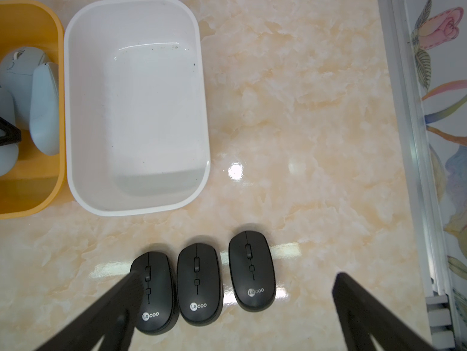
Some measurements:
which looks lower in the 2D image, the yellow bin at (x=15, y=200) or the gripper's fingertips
the gripper's fingertips
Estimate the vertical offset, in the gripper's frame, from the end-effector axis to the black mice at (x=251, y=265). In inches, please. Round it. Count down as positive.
5
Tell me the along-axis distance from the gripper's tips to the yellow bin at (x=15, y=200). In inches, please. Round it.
7
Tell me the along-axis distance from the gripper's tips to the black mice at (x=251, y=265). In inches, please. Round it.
5
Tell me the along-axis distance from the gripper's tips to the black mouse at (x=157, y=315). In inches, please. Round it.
3
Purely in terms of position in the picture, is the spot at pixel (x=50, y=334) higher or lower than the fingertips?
lower
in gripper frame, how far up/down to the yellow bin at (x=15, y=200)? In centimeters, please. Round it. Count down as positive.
7
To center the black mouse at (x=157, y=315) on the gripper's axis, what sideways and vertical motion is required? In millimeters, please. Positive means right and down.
-101, 171
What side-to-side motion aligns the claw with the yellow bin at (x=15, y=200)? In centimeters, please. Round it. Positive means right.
-32
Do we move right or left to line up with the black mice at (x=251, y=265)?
right
